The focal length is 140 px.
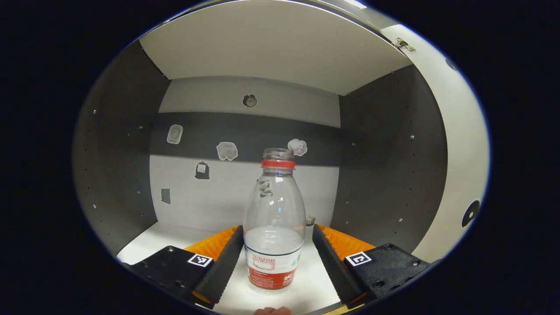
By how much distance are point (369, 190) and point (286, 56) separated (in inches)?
13.59

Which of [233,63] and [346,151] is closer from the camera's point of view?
[233,63]

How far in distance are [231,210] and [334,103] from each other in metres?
0.41

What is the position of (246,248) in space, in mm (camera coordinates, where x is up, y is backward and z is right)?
(-102, -112, -33)

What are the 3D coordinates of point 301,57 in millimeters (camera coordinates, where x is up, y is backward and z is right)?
(224, -198, 41)

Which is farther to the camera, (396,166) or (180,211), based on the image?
(180,211)

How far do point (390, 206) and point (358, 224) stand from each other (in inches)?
4.03

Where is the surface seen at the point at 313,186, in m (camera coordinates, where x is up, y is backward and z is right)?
(-0.074, -0.325, 0.083)

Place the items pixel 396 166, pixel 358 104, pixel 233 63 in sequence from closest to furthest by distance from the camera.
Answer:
pixel 396 166 → pixel 233 63 → pixel 358 104

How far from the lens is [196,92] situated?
0.847 ft

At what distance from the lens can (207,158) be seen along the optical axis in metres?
0.27

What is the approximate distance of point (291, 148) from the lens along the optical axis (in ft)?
1.02

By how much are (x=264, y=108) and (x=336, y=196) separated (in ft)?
1.03

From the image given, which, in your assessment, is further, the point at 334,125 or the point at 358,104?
the point at 334,125

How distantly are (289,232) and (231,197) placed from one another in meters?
0.21

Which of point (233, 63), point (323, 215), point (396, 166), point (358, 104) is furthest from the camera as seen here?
point (323, 215)

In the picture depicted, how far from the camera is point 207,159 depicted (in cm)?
26.7

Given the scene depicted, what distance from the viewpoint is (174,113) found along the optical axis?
244 millimetres

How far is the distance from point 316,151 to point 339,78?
21.1 centimetres

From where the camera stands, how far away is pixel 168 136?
24.1 centimetres

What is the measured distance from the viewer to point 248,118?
0.947 ft

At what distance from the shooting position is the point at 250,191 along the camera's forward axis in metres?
0.29

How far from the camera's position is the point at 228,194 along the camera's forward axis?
0.28 meters
